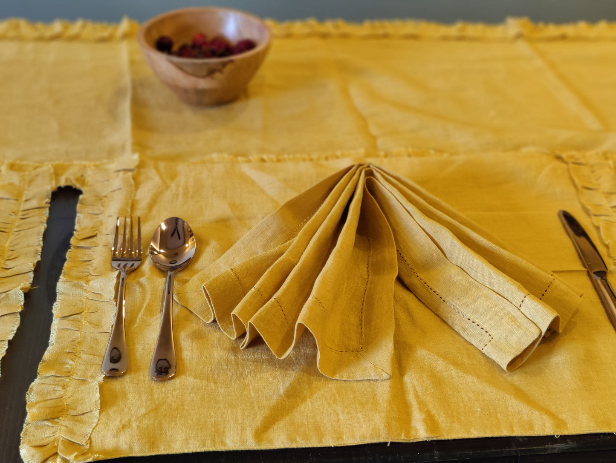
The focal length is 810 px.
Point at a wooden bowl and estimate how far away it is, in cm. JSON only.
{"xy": [206, 70], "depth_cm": 100.4}
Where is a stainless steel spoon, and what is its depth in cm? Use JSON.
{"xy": [170, 262], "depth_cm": 81.1}
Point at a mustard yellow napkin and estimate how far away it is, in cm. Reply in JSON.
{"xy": [361, 269], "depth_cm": 80.4}
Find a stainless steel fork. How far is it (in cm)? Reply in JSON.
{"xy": [124, 268], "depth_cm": 80.7}
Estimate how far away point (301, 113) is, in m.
1.090
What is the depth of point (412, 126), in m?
1.065
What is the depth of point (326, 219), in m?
0.797
